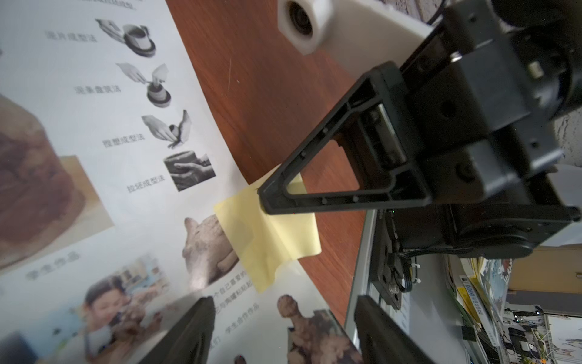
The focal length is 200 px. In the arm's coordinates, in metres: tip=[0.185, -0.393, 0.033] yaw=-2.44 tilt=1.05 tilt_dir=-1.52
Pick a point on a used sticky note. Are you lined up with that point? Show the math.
Used sticky note: at (274, 239)
Going straight down, the gripper lands at: (254, 291)
Gap right in the image ≈ 0.014 m
Gap up in the image ≈ 0.026 m
Image right, in the arm's axes = (cos(yaw), sin(yaw)) = (cos(-2.44), sin(-2.44)) = (-0.764, -0.645)
Image up, in the arm's axes = (-sin(yaw), cos(yaw)) = (0.645, -0.764)
Move = gap right · image right + gap up · image up = 0.014 · (-0.764, -0.645) + 0.026 · (0.645, -0.764) = (0.006, -0.029) m
Goal = tip + move = (0.185, -0.393) + (0.006, -0.029) = (0.191, -0.422) m
Distance to move = √(0.006² + (-0.029)²) = 0.030 m
Lined up (within 0.02 m)? 0.030 ≥ 0.02, so no
